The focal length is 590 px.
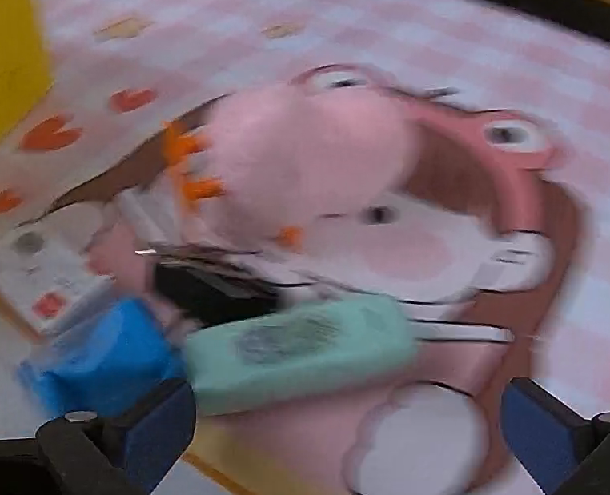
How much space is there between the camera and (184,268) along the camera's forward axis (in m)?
0.186

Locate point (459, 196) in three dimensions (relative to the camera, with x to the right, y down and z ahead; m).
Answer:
(0.063, -0.021, 0.238)

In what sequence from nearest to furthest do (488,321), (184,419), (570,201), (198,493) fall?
(184,419)
(198,493)
(488,321)
(570,201)

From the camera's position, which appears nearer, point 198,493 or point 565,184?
point 198,493

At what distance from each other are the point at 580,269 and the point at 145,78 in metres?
0.244

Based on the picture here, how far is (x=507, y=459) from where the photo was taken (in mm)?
157

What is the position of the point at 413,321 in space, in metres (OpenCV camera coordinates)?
(0.036, 0.024, 0.195)

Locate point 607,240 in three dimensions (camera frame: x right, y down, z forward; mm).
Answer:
(121, -3, 218)

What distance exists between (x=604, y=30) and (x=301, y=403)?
35.2 centimetres

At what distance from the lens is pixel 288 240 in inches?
8.39

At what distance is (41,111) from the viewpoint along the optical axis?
0.299 meters

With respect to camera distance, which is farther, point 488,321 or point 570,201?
point 570,201

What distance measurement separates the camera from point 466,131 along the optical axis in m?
0.272

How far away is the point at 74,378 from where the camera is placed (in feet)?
0.485

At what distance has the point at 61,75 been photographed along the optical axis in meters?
0.326

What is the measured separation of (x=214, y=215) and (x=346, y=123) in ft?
0.178

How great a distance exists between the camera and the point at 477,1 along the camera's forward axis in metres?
0.391

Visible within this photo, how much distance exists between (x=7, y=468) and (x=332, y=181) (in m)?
0.146

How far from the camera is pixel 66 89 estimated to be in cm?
31.2

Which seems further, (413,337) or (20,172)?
(20,172)

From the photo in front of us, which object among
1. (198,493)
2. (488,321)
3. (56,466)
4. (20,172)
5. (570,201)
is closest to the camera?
(56,466)

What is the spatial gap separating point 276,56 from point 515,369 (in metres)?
0.226

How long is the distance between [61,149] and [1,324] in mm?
106
